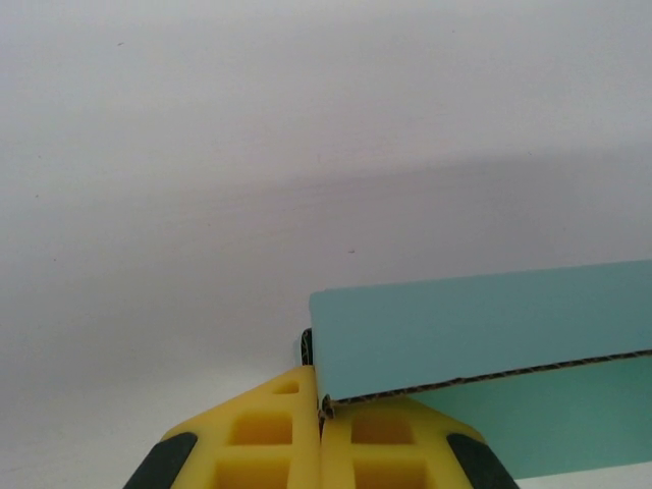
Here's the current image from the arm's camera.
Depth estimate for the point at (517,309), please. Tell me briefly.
The z-distance from the camera to the point at (517,309) is 8.7cm.

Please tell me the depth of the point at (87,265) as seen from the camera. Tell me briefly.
From the lens, the point at (87,265) is about 18.3cm away.

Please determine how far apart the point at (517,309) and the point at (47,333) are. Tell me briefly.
The straight-line distance between the point at (517,309) and the point at (47,333) is 18.9cm.

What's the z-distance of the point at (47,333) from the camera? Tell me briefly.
In this image, the depth of the point at (47,333) is roughly 17.6cm.

